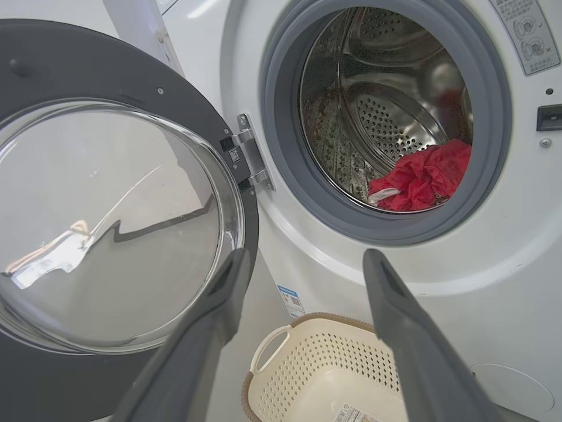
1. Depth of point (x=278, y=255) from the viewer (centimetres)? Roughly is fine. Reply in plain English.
The estimated depth of point (x=278, y=255) from the camera is 58 centimetres.
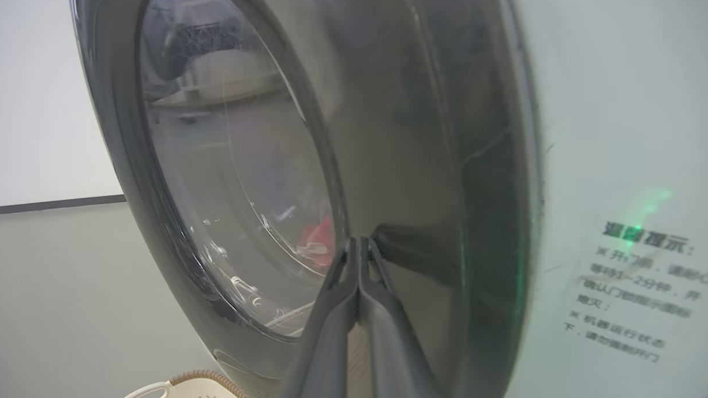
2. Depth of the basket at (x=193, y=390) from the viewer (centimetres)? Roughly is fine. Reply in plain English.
The estimated depth of the basket at (x=193, y=390) from the camera is 38 centimetres.
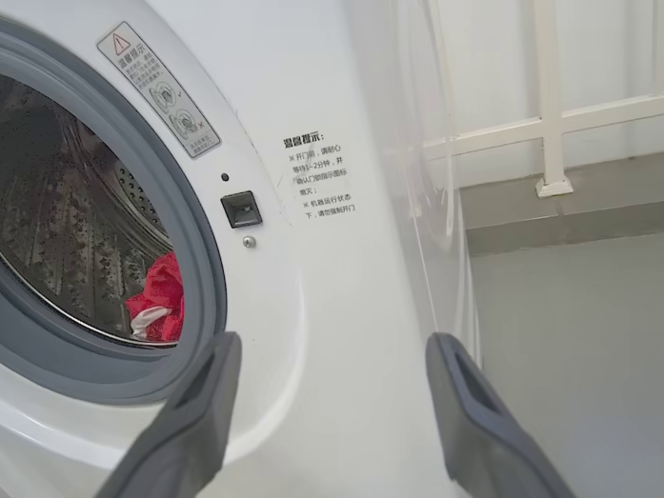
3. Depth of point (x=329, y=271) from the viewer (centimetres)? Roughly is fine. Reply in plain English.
The estimated depth of point (x=329, y=271) from the camera is 27 centimetres.
